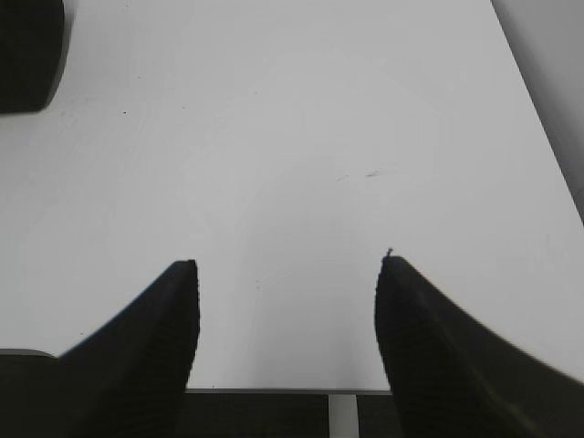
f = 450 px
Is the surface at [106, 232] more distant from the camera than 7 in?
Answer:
yes
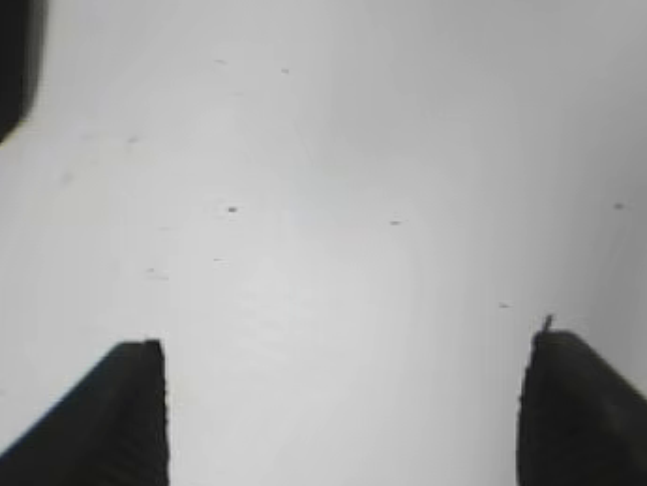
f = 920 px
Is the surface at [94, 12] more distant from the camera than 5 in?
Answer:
yes
